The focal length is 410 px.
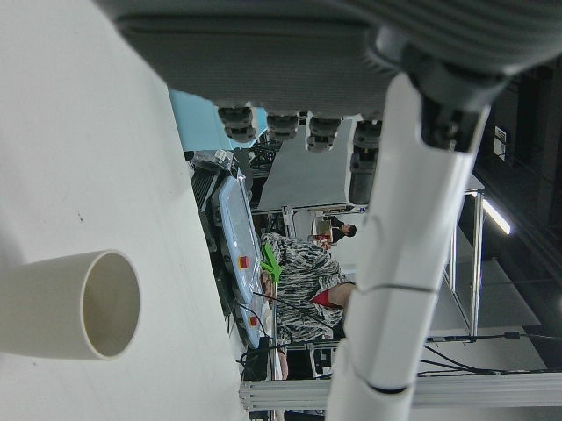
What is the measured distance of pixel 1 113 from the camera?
0.34m

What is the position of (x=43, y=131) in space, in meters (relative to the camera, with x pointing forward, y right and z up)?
(0.389, -0.230, 0.075)

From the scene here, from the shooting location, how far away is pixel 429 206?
0.09 meters

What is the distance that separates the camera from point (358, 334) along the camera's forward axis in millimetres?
112

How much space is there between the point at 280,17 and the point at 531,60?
4.4cm

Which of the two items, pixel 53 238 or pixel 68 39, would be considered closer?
pixel 53 238

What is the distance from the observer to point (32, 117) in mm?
377

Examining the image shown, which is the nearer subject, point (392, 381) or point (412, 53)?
point (412, 53)

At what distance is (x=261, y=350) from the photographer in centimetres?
121.4

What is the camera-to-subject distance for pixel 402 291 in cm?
10.1

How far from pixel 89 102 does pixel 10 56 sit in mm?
109

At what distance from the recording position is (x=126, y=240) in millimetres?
517

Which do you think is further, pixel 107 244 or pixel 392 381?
pixel 107 244

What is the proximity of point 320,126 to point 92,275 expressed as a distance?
252 mm

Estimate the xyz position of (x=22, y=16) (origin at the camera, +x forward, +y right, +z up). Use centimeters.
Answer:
(37.5, -24.1, 17.9)

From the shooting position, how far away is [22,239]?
353 millimetres

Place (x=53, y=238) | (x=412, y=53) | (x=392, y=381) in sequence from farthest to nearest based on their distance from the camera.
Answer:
1. (x=53, y=238)
2. (x=392, y=381)
3. (x=412, y=53)

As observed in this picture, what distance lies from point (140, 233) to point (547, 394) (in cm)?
83.2

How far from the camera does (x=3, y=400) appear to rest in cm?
31.8

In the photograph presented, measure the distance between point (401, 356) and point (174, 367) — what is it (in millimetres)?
574

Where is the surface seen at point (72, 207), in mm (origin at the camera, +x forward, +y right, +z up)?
(419, -217, 1)

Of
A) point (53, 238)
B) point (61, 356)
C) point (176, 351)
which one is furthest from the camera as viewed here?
point (176, 351)
